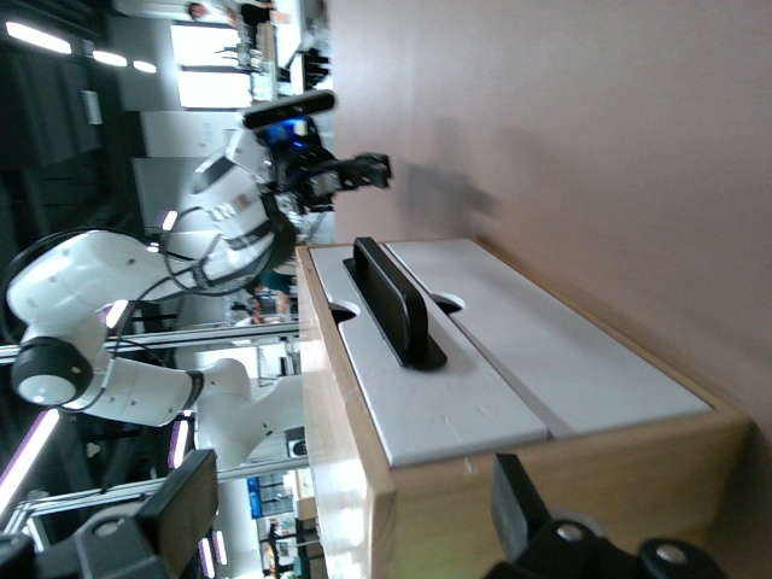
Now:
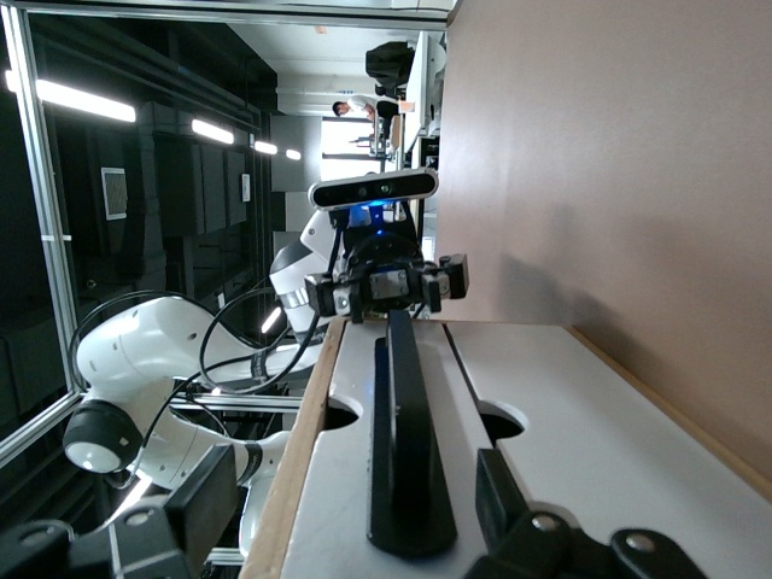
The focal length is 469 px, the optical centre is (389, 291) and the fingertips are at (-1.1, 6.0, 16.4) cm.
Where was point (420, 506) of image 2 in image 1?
[423, 348]
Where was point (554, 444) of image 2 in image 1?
[482, 312]
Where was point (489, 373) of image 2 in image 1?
[430, 276]
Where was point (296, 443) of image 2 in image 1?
[326, 330]
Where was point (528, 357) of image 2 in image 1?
[452, 262]
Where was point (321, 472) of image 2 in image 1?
[353, 342]
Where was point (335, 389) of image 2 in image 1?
[332, 297]
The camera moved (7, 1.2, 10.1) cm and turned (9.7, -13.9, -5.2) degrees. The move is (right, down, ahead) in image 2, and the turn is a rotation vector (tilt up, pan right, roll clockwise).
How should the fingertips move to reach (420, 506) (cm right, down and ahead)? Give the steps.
Match in image 1: (423, 348)
Lens distortion: small
With the camera's turn undone = (423, 348) rotated by (-9.7, 13.9, 5.2) degrees = (536, 445)
Parallax in x = 536 - 420 = 116 px
Pixels from centre = 536 - 389 = 147 px
Depth = (focal length * move right - pixels from centre * move ahead) / parallax = (469 * 7 - 147 * 10.1) / 116 = (3283 - 1484.7) / 116 = 1798.3 / 116 = 15.5 cm
Right of the camera = (x - centre x) * depth / focal length = (420 - 389) * 15.5 / 469 = 1.0 cm
Down from the camera = (y - centre y) * depth / focal length = (506 - 291) * 15.5 / 469 = 7.1 cm
From the fingertips = (right, down, depth) - fingertips = (1.0, 7.1, 15.5) - (-1.1, 6.0, 16.4) = (2.1, 1.1, -0.9) cm
Between the fingers? maybe
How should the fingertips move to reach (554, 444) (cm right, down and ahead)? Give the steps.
Match in image 1: (482, 312)
Lens distortion: small
With the camera's turn undone = (482, 312) rotated by (-9.7, 13.9, 5.2) degrees = (607, 413)
Parallax in x = 607 - 554 = 53 px
Pixels from centre = 607 - 389 = 218 px
Depth = (focal length * move right - pixels from centre * move ahead) / parallax = (469 * 7 - 218 * 10.1) / 53 = (3283 - 2201.8) / 53 = 1081.2 / 53 = 20.4 cm
Right of the camera = (x - centre x) * depth / focal length = (554 - 389) * 20.4 / 469 = 7.2 cm
Down from the camera = (y - centre y) * depth / focal length = (444 - 291) * 20.4 / 469 = 6.7 cm
From the fingertips = (right, down, depth) - fingertips = (7.2, 6.7, 20.4) - (-1.1, 6.0, 16.4) = (8.3, 0.7, 4.0) cm
Between the fingers? no
